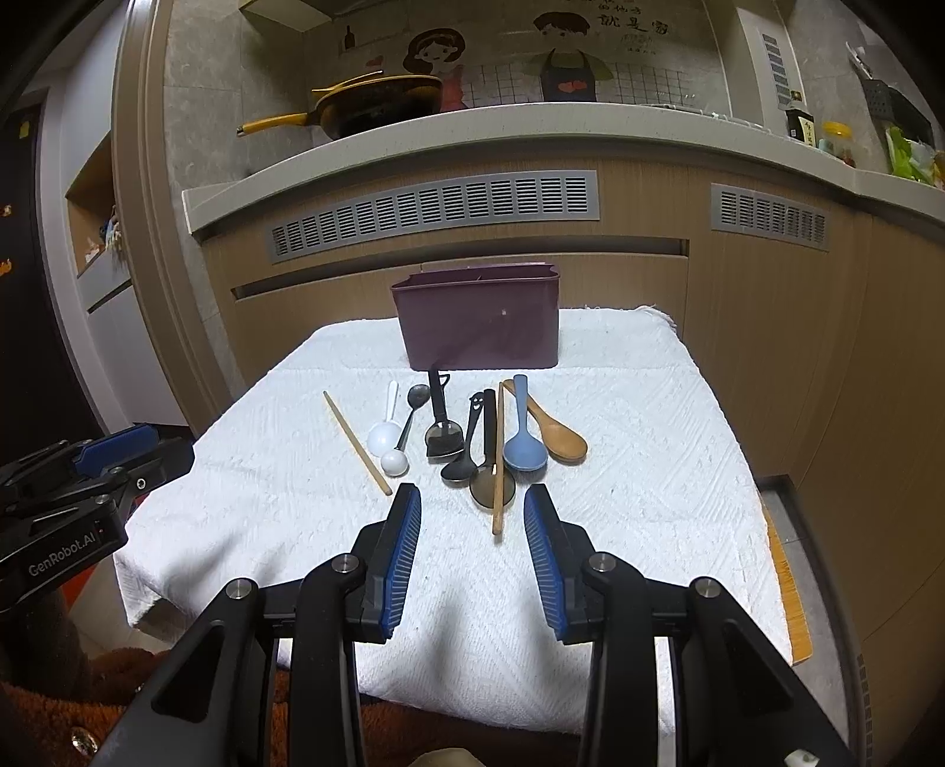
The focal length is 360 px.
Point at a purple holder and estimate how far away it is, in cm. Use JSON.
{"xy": [477, 318], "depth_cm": 38.9}
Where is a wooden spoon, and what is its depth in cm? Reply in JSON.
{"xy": [562, 441], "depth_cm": 28.8}
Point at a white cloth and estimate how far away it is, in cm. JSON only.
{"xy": [277, 494], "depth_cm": 27.7}
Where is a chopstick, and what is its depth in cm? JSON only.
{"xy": [382, 483], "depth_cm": 27.9}
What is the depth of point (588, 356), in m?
0.42
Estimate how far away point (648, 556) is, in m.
0.19
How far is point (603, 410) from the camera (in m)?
0.33
